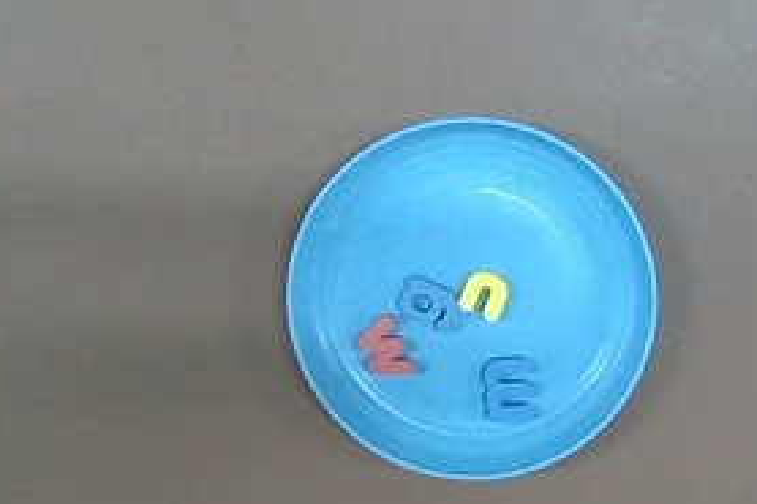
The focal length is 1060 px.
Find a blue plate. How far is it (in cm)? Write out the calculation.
Position in the image: (469, 284)
Endpoints: (290, 282), (654, 315)
Span in pixels = √((654 - 290)² + (315 - 282)²) = 365 px
Physical span ≈ 19.6 cm
Distance = focal length · physical span / span in pixels = 1060 · 19.6 / 365 = 56.9 cm
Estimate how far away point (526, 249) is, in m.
0.578
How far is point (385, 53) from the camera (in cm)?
57.0
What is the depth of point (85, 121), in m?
0.575
